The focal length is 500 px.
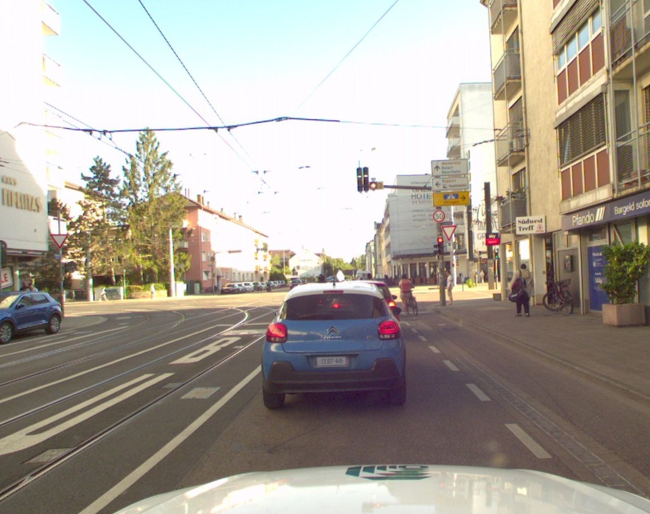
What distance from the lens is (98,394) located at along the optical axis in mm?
7351

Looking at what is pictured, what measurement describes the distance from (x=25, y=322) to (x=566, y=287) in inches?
672

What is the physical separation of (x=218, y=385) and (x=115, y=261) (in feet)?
229

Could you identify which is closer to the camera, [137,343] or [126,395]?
[126,395]

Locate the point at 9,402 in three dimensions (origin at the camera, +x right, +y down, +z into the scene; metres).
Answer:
(-4.08, 1.91, 7.12)

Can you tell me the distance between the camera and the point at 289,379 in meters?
5.58

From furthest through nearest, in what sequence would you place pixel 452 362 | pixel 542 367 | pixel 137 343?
pixel 137 343 → pixel 452 362 → pixel 542 367

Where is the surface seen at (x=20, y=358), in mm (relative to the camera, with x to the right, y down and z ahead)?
(-6557, 2222, 11857)

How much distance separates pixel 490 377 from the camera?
7.47 meters

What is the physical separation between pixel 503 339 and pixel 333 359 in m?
6.51

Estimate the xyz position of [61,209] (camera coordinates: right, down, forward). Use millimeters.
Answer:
(-30381, -5405, 63625)

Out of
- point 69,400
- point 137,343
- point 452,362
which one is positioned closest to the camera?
point 69,400

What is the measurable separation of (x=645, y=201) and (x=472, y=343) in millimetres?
4683

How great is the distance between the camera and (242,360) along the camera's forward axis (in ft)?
31.7

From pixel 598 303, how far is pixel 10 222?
23.5m

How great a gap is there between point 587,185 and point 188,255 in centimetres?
6496

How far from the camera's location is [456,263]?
187 ft

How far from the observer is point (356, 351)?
18.6 ft

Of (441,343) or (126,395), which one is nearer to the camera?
(126,395)

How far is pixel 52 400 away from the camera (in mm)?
7187

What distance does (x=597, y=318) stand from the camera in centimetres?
1241

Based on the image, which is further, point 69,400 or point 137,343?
point 137,343

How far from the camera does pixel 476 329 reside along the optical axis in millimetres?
13255
